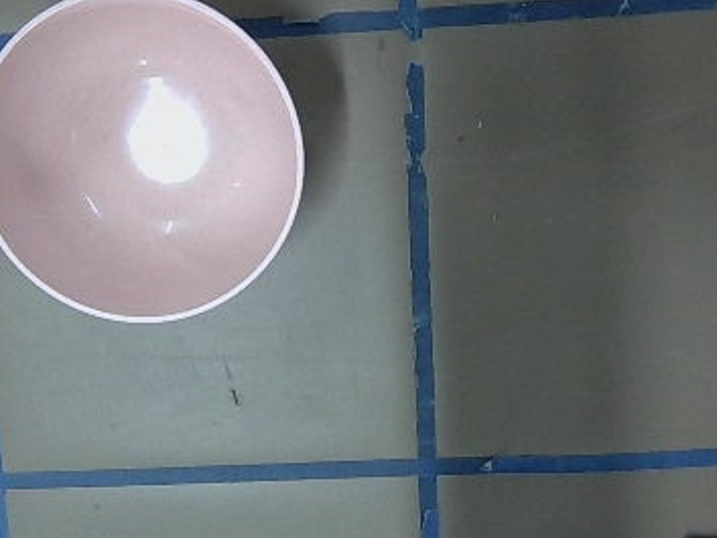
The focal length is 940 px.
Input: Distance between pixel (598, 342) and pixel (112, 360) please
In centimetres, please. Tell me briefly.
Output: I'd say 25.9 cm.
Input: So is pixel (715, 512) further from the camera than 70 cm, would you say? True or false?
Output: false
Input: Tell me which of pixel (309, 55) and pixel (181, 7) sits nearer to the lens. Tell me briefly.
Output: That's pixel (181, 7).
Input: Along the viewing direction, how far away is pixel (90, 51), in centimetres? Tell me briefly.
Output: Somewhere near 43.8 cm.
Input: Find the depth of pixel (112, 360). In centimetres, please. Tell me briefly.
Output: Estimated at 50.6 cm.
